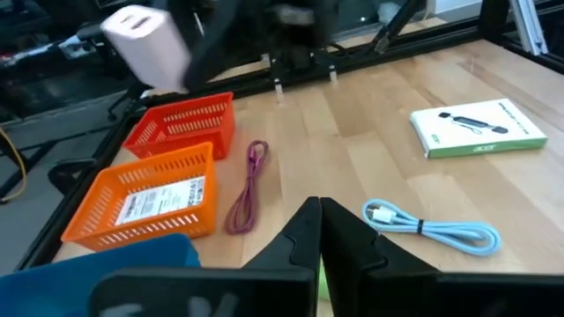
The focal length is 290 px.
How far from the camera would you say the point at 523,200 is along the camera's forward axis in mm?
269

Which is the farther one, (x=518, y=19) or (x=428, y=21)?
(x=428, y=21)

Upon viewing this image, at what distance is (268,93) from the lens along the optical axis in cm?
56.1

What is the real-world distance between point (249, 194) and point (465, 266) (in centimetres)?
22.9

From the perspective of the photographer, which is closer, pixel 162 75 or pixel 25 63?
pixel 162 75

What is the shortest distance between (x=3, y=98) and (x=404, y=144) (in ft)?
13.603

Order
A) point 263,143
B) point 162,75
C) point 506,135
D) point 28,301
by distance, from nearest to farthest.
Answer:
1. point 162,75
2. point 28,301
3. point 506,135
4. point 263,143

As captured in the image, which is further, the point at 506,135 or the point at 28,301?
the point at 506,135

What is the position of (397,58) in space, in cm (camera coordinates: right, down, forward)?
(21.9, -19.9, 54.9)

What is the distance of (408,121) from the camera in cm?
39.9

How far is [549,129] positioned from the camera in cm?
33.2

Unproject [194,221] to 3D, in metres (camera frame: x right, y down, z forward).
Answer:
(-0.093, 0.062, 0.295)

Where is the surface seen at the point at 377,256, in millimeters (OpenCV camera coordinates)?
(20, 21, 62)

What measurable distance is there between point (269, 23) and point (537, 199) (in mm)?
292

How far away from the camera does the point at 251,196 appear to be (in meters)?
0.344

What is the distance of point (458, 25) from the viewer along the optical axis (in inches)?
22.13

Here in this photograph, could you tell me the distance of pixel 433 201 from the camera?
290 millimetres

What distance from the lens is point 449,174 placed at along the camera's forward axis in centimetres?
31.1

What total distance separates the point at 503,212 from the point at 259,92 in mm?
439

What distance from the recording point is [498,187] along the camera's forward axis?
285mm

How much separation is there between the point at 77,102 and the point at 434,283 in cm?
389.1

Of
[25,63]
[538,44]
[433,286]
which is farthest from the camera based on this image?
[25,63]

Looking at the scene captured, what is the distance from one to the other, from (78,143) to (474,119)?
2935mm
